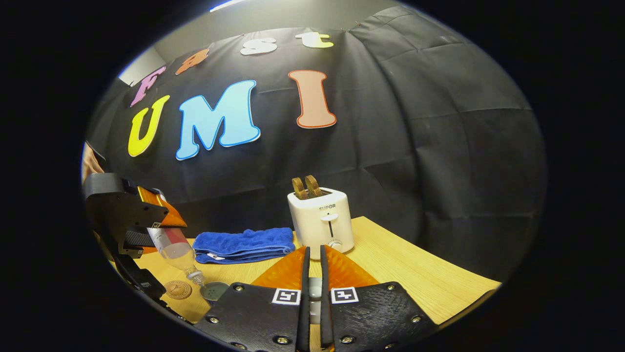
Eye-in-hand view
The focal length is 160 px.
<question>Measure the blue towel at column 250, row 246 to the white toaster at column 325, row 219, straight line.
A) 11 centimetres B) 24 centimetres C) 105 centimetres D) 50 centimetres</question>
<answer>B) 24 centimetres</answer>
